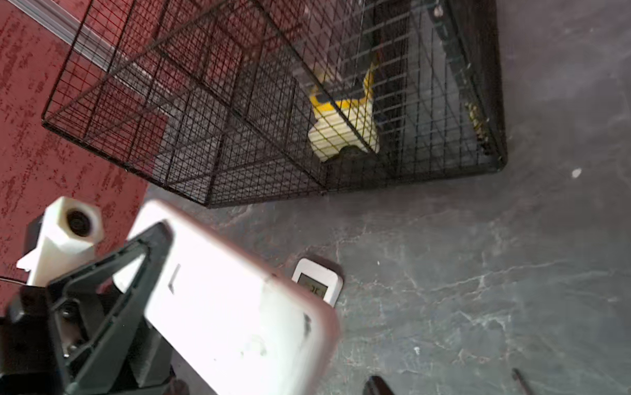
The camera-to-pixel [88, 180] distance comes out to 63 cm.
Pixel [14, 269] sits 52 cm from the camera.
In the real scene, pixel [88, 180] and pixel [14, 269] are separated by 19 cm, point to point.
